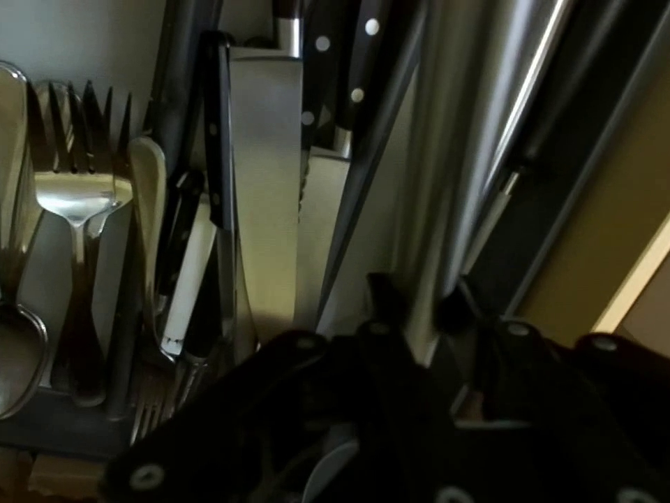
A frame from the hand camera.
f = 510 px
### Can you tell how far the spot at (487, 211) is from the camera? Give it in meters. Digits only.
0.307

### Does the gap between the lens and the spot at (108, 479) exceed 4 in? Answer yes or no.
No.

